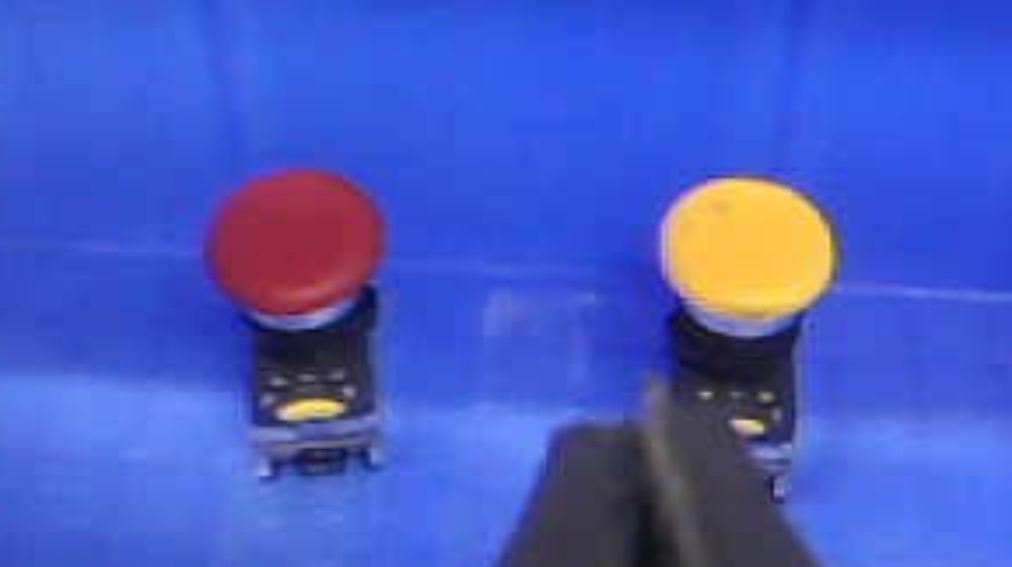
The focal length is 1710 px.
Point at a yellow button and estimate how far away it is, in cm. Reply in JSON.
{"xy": [744, 236], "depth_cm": 36.5}
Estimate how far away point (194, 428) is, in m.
0.413
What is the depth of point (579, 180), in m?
0.423
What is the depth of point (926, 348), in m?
0.434
